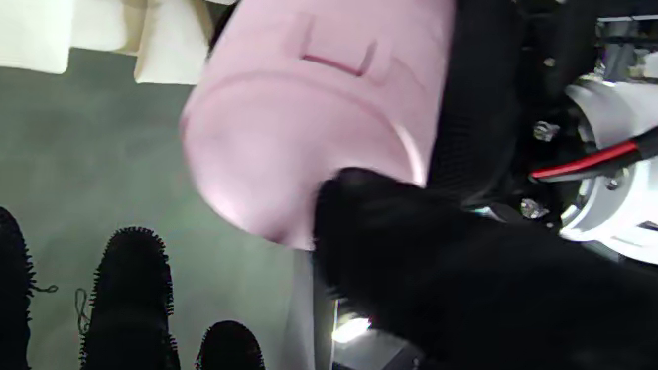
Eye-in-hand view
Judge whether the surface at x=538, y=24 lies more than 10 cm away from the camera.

Yes

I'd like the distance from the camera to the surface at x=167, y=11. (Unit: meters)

0.822 m

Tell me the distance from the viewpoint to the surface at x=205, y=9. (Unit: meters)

0.901 m

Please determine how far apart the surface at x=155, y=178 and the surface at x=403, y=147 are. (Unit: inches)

32.3 in

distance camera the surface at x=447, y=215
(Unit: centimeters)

8.6 cm

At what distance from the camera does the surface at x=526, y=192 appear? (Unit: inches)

9.8 in

